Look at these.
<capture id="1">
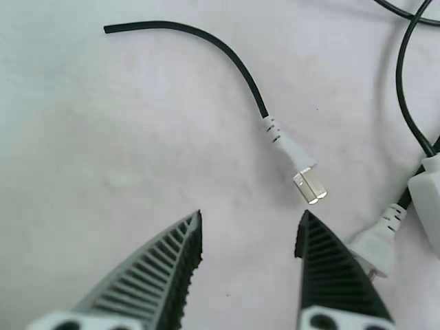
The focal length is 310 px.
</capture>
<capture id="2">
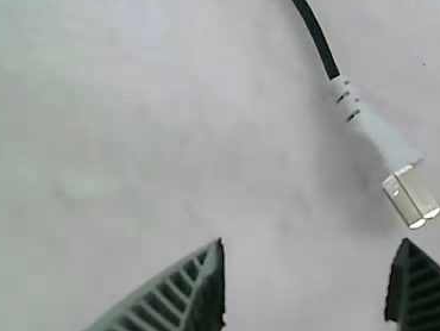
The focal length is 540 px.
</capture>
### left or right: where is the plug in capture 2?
Right

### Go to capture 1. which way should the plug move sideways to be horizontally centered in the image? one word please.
Left

